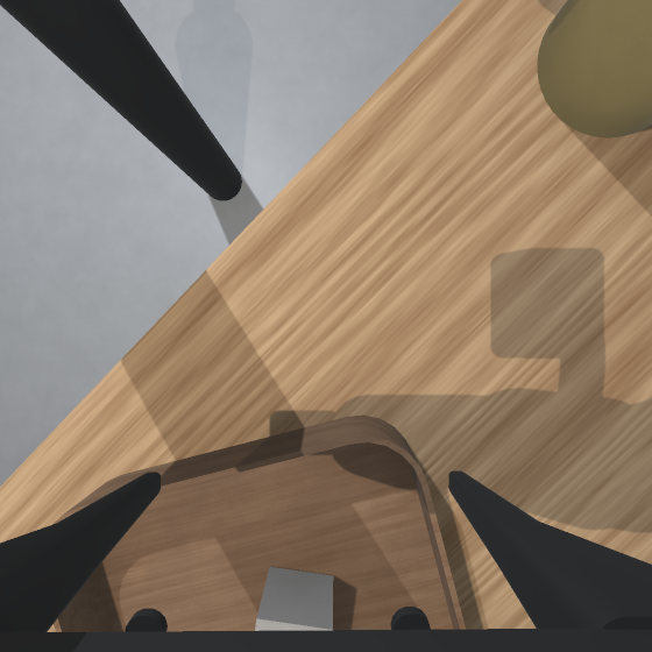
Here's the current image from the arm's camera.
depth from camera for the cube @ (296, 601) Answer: Its depth is about 7.2 in.
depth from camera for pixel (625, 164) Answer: Its depth is about 7.6 in.
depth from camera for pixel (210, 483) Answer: Its depth is about 8.0 in.
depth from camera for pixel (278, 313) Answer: Its depth is about 7.9 in.
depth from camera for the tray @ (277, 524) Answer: Its depth is about 8.0 in.
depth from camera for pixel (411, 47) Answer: Its depth is about 32.8 in.
